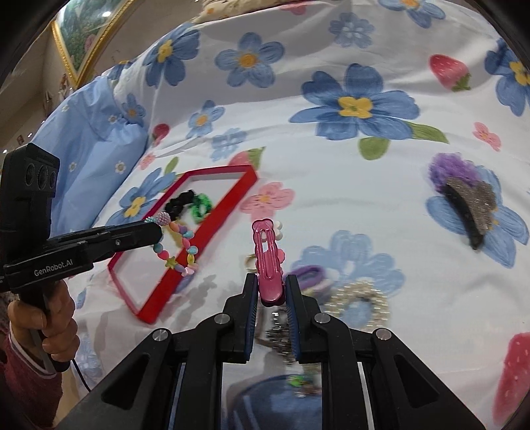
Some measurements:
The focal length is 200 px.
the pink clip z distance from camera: 5.0 inches.
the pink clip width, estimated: 0.6 inches.
